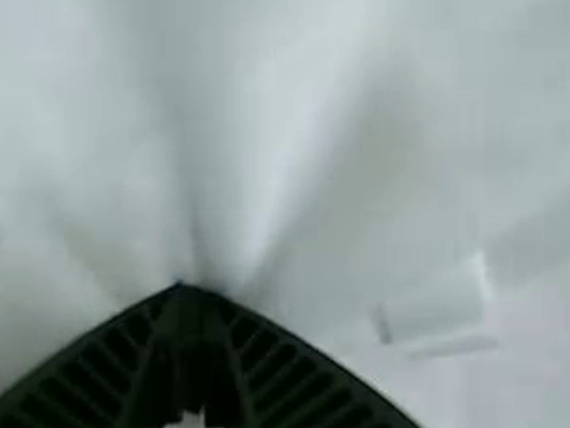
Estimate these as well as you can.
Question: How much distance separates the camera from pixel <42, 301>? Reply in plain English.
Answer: 14.3 cm from the camera.

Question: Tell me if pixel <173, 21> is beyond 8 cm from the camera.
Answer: Yes.

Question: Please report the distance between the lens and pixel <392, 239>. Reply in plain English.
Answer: Approximately 14.7 cm.

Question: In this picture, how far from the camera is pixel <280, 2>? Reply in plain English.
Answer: I'd say 14.0 cm.

